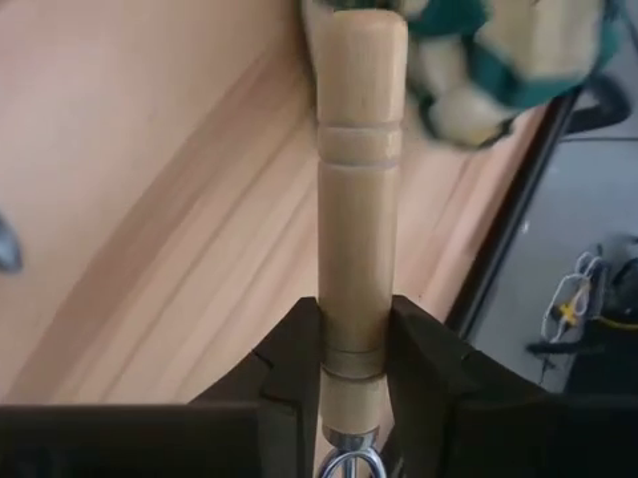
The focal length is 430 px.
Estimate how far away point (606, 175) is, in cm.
235.9
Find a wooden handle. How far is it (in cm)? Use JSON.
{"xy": [363, 39], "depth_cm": 7.9}
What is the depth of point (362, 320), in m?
0.096
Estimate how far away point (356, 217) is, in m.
0.089
